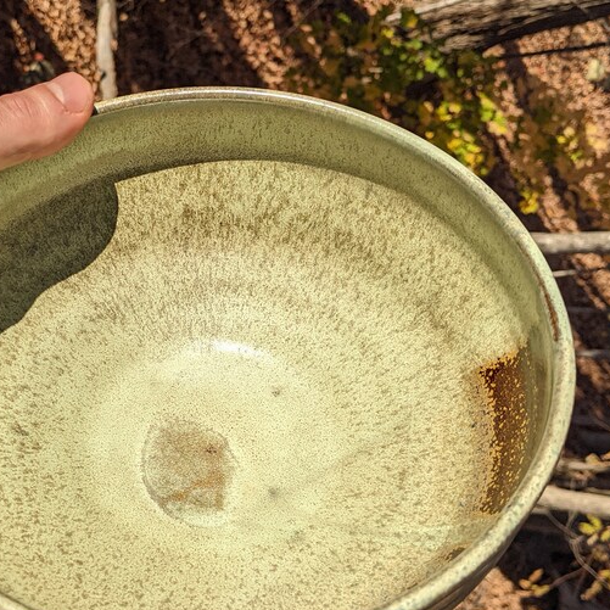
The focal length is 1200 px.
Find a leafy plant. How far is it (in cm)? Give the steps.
Location: (430, 94)
Edges: (301, 31), (576, 162)
Size in the image = sqrt((576 - 301)**2 + (162 - 31)**2) = 305 px
Real size ~ 38.0 cm
Distance from the camera = focal length * real size / size in the image = 1200 * 38.0 / 305 = 149.5 cm
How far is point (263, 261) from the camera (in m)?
0.819
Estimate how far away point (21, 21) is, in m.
1.430
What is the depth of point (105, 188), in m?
0.774
